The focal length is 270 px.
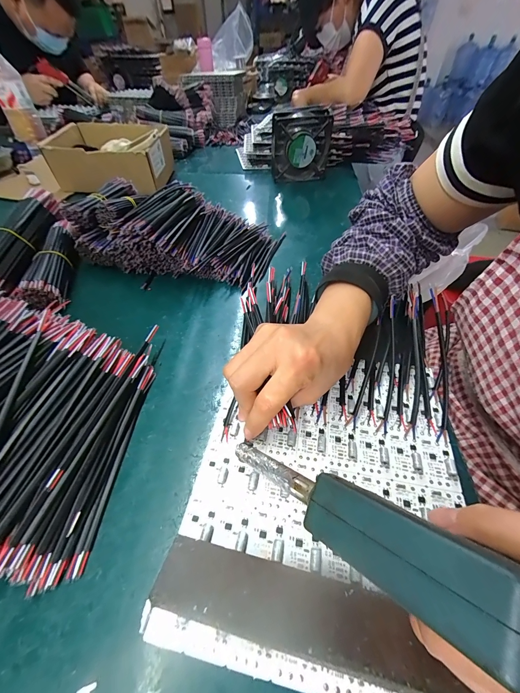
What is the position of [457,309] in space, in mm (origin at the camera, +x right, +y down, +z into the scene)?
(185, -35, 257)

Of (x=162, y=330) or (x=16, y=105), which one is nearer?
(x=162, y=330)

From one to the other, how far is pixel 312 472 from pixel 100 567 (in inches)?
6.35

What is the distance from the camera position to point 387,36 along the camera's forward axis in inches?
34.03

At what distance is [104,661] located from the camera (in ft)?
0.512

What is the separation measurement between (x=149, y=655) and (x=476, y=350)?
312 mm

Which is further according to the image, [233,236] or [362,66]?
[362,66]

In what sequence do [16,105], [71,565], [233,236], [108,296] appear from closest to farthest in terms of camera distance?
[71,565]
[108,296]
[233,236]
[16,105]

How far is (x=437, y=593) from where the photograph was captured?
0.275 feet

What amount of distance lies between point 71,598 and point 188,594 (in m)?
0.083

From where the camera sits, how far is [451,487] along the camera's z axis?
21.1 cm

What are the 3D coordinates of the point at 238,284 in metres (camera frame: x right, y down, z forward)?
(-0.031, -0.087, 0.385)

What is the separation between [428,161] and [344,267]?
0.480 feet

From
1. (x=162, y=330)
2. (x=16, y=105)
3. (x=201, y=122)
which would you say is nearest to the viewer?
(x=162, y=330)

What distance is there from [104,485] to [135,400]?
73 mm

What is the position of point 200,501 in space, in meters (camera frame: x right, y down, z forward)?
(-0.046, 0.118, 0.210)

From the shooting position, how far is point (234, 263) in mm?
395

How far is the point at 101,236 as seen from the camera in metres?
0.394

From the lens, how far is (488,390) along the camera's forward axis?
22.4 centimetres

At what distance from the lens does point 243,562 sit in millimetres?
171

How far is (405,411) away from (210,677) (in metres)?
0.225

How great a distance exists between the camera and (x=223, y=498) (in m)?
0.211

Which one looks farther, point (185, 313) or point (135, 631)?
point (185, 313)
